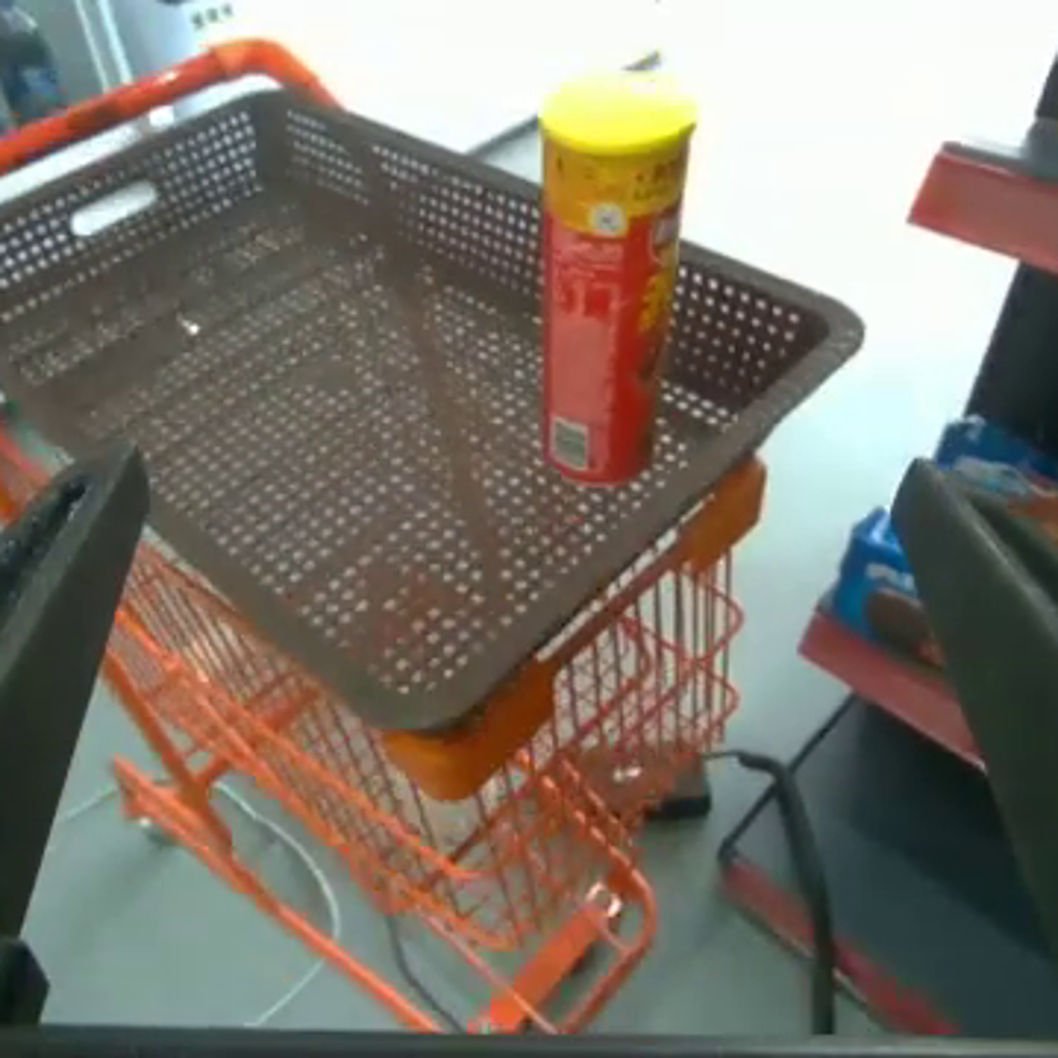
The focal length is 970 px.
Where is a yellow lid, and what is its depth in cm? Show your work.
Position in the image: (615, 113)
Edge pixels: (542, 113), (695, 113)
Apparent span = 695 − 542 = 153 px
Real span ≈ 6.6 cm
Depth = focal length × real span / apparent span = 970 × 6.6 / 153 = 41.8 cm
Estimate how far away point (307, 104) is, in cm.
73.0
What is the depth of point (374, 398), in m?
0.628
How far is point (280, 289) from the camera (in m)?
0.706
